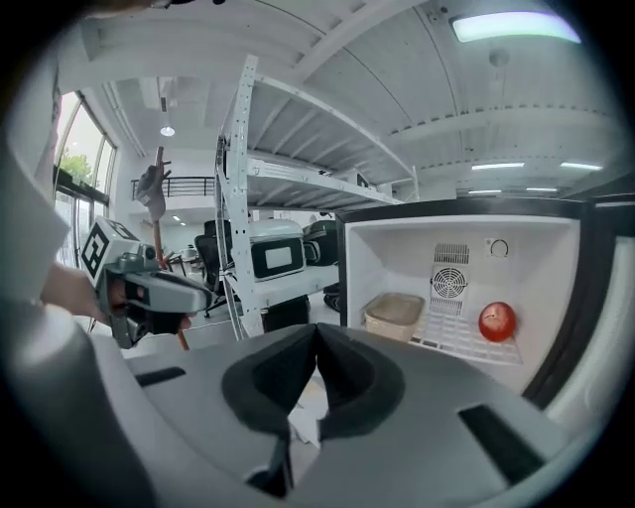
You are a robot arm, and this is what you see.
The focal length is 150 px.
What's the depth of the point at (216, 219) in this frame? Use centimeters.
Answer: About 81.5 cm.
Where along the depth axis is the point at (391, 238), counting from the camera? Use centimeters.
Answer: About 41.8 cm.
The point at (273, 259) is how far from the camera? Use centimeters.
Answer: About 62.0 cm.
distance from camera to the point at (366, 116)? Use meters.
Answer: About 1.685 m.
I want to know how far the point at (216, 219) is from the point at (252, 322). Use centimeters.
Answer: About 70.4 cm.
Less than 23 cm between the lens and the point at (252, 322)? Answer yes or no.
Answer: No.
